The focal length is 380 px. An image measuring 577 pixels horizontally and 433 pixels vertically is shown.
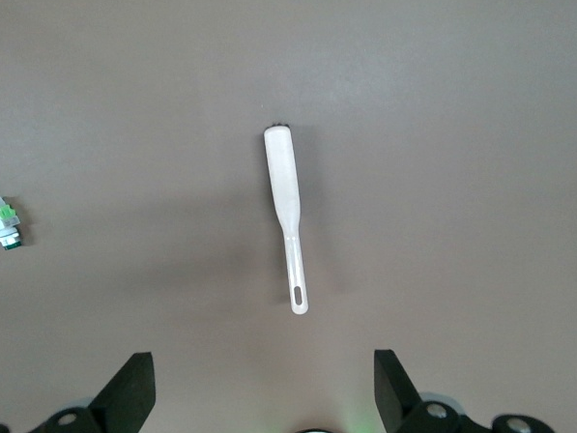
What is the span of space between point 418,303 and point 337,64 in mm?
420

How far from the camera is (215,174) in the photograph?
1.970ft

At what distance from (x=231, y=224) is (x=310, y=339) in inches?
9.87

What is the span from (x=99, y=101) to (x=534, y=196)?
0.71 meters

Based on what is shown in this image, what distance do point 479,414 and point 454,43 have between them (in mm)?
664

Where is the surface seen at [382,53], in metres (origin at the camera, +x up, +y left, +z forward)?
(0.242, -0.139, 0.556)

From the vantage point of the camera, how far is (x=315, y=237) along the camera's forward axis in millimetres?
625

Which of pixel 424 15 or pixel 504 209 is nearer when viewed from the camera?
pixel 424 15

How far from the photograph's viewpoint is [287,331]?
2.175 ft

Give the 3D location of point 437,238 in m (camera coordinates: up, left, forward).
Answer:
(-0.036, -0.249, 0.623)

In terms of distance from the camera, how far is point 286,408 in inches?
27.54

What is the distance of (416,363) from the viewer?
0.68m

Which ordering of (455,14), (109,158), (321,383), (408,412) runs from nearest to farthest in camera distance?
(408,412) < (455,14) < (109,158) < (321,383)

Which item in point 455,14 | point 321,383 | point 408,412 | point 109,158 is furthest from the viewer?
point 321,383

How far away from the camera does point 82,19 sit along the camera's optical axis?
1.794 ft

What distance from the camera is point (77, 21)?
54.7cm

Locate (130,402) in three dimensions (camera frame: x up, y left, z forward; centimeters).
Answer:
(-6.5, 5.5, 12.8)

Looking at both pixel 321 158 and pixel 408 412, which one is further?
pixel 321 158

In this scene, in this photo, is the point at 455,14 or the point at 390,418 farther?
the point at 455,14

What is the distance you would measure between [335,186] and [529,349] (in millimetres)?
469

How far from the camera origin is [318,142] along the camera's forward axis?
58.8 cm

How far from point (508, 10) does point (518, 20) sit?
0.070ft

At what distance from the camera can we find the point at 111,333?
0.66 metres
